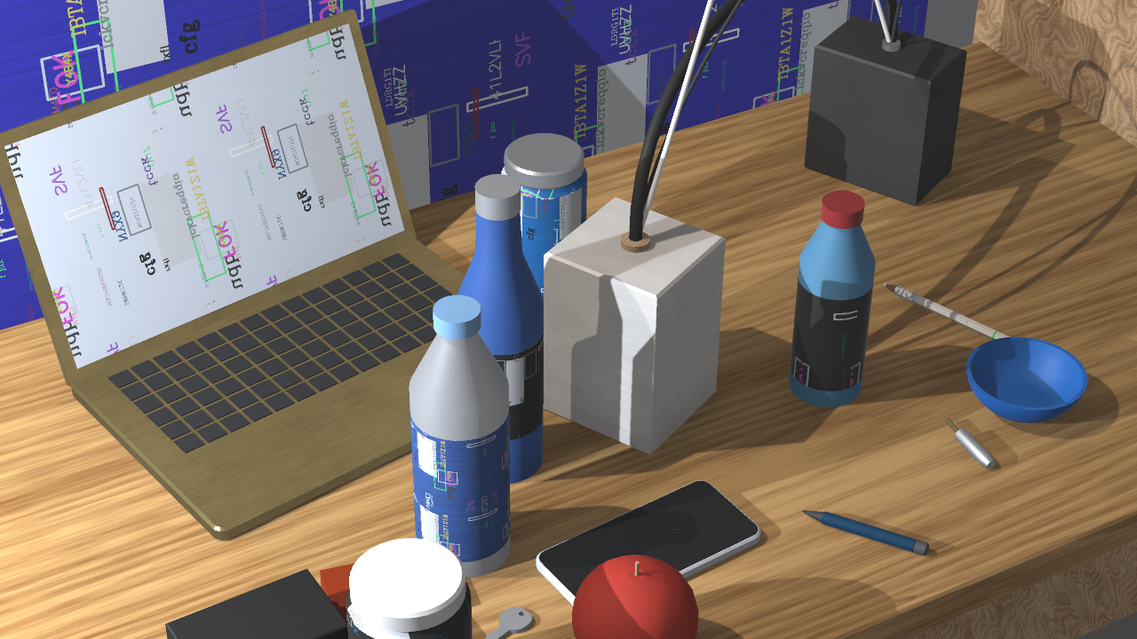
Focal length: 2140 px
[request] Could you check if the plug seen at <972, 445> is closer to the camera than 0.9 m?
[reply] Nope.
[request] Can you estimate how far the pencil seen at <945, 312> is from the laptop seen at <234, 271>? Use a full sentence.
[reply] The pencil seen at <945, 312> lies at a distance from the laptop seen at <234, 271> of about 0.55 m.
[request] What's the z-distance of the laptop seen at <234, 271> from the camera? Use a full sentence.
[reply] The laptop seen at <234, 271> lies at roughly 1.65 m from the camera.
